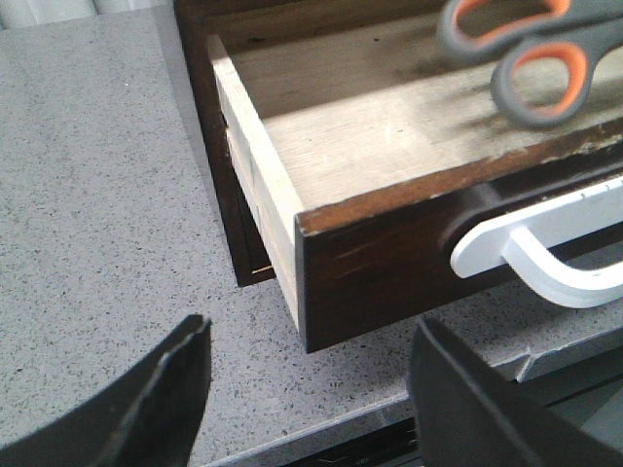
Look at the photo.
How big a vertical shift, in the end effector's frame, aims the gripper at the scissors? Report lengths in centimetres. Leave out the unit. Positive means down.
Answer:
-7.2
You're trying to reach the white curved handle at column 568, row 286. Move left or right?
Answer:
right
Would a move to the left bring the gripper in line with the scissors? (Y/N)
Answer:
N
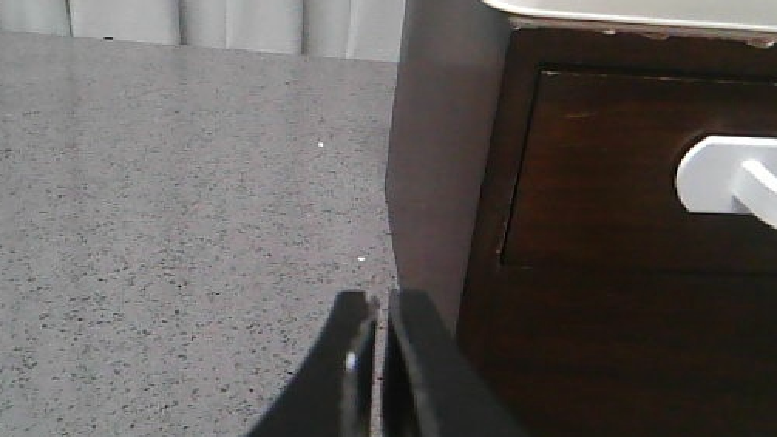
You're trying to reach the drawer at column 595, row 206. Move left or right?
Answer:
right
